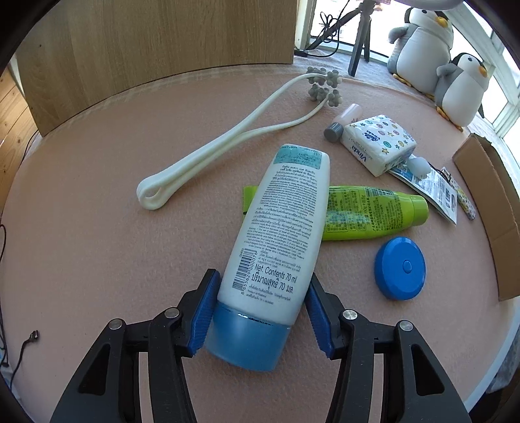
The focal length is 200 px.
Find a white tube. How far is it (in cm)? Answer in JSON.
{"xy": [283, 221], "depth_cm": 10.6}
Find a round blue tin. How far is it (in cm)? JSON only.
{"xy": [400, 267], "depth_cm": 11.8}
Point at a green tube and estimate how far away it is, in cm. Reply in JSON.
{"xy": [374, 211], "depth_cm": 13.6}
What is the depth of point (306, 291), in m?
0.101
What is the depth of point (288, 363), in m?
0.104
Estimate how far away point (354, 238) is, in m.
0.135
